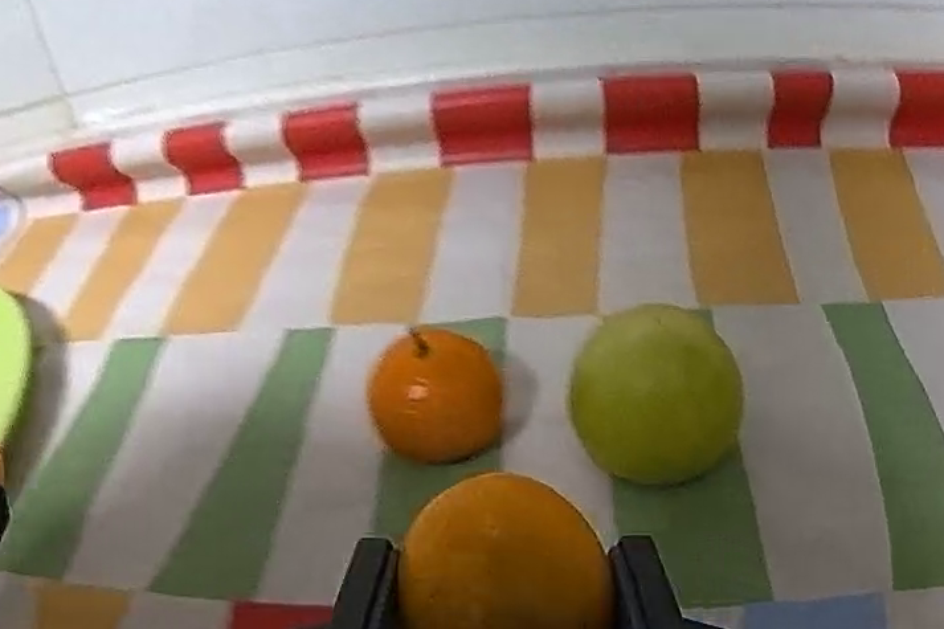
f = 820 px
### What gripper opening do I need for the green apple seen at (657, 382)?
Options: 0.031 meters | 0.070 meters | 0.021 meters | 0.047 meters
0.047 meters

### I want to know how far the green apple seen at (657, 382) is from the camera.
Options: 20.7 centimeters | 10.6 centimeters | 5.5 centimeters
20.7 centimeters

